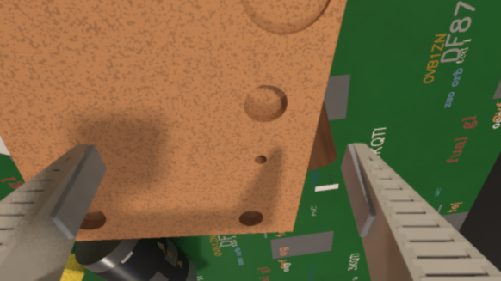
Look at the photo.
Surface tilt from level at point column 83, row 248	90°
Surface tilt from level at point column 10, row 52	0°
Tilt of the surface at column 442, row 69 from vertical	90°
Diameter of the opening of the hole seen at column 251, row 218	1.8 cm
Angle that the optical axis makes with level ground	51°
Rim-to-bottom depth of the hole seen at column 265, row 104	0.7 cm
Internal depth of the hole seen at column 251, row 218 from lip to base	0.8 cm
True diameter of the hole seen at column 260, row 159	0.8 cm
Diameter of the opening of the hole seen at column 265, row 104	2.4 cm
